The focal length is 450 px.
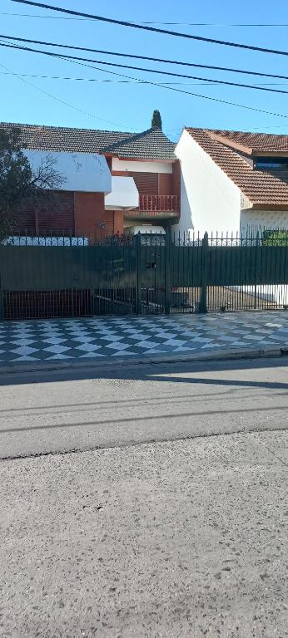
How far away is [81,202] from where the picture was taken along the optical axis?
1533 cm

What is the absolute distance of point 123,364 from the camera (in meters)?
7.59

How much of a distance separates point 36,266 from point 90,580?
31.0 ft

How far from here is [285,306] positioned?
13.4 meters

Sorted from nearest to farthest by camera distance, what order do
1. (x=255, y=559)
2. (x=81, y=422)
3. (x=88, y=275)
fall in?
(x=255, y=559), (x=81, y=422), (x=88, y=275)

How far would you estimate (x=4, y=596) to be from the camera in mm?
2301

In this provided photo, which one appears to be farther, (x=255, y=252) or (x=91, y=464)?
(x=255, y=252)

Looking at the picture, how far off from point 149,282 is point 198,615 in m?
9.95

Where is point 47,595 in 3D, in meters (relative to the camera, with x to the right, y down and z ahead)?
(-0.49, 1.42, 2.30)

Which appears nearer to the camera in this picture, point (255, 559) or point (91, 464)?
point (255, 559)

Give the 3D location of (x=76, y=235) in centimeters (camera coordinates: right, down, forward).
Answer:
(-227, -283, 1521)

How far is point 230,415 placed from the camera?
4930 millimetres

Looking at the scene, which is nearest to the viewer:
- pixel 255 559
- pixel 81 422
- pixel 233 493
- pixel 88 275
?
pixel 255 559

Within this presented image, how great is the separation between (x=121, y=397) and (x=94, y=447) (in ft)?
5.16

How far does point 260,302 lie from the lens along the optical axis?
13.6 m

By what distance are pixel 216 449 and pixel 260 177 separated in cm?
1545

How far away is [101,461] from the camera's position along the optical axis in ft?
12.5

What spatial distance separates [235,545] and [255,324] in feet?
28.5

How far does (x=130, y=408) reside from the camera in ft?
17.1

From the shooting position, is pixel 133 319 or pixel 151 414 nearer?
pixel 151 414

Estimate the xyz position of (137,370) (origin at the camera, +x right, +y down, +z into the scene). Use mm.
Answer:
(-100, 820, 7191)

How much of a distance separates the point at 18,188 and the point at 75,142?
1311cm

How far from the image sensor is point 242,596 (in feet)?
7.52
